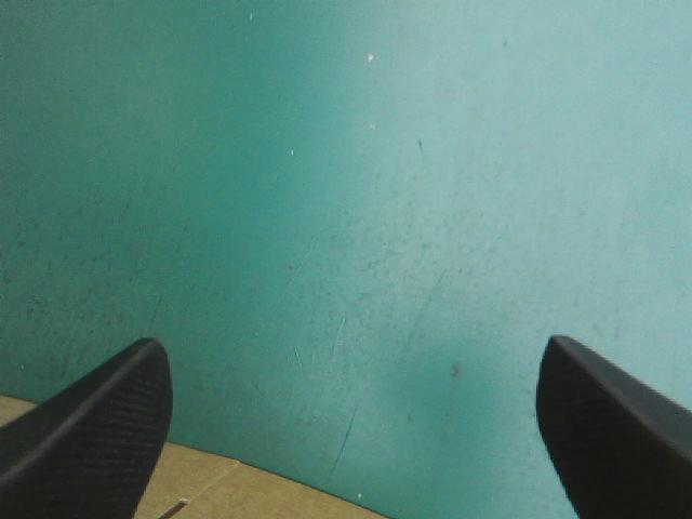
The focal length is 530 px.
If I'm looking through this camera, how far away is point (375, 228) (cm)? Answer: 33.9 centimeters
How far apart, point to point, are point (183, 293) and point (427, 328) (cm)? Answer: 15.9 centimeters
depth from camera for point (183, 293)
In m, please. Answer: 0.351 meters
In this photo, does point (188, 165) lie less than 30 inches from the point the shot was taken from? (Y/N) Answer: Y
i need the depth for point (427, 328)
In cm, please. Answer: 31.9 centimeters
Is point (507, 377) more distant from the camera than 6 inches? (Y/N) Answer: Y
